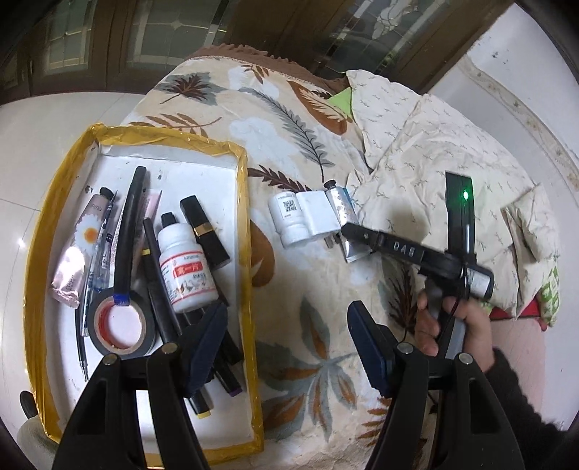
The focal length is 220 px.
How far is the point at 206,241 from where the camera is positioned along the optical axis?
7.19 inches

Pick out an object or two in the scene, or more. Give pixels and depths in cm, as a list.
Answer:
- pill bottle [186,269]: 13.6 cm
- tray [244,231]: 18.7 cm

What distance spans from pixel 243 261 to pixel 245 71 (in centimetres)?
43.3

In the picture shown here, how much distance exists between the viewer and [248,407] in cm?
15.5

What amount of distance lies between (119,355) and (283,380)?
0.145m

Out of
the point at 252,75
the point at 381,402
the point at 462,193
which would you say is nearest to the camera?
the point at 462,193

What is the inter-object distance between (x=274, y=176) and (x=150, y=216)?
16.0cm

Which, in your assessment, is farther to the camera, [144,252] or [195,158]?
[195,158]

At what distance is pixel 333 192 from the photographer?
0.269m

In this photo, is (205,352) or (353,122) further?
(353,122)

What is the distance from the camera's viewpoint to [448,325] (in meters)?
0.160

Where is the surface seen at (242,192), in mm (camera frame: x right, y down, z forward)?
(-43, -49, 204)

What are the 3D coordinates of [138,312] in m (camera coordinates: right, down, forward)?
(-0.114, 0.052, 0.136)

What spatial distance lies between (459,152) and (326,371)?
1.477 feet

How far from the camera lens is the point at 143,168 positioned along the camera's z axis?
18.1 cm

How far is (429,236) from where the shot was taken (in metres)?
0.331

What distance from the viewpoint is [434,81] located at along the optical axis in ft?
2.321

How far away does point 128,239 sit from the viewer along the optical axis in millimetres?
142
